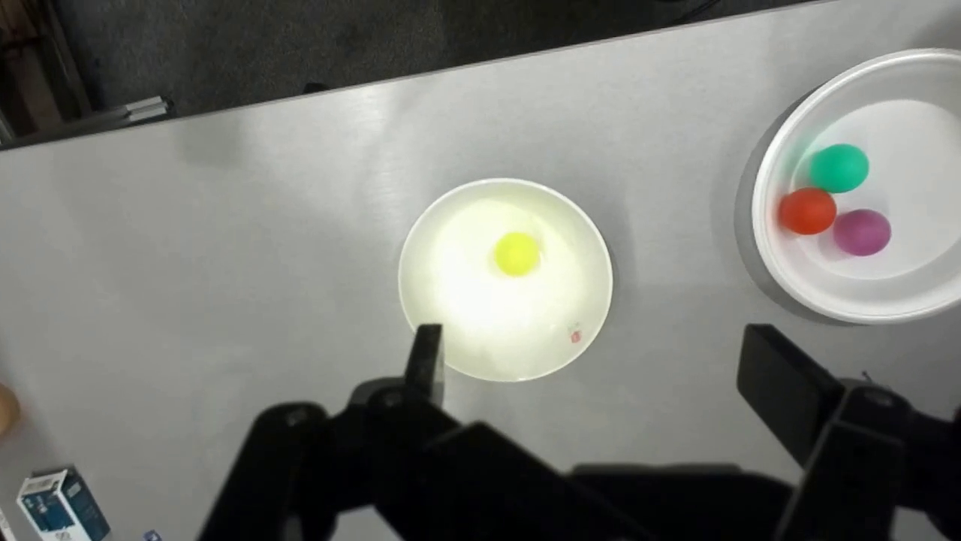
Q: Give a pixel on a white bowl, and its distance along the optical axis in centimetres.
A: (480,353), 50 centimeters
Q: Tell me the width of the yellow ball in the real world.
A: about 4 centimeters
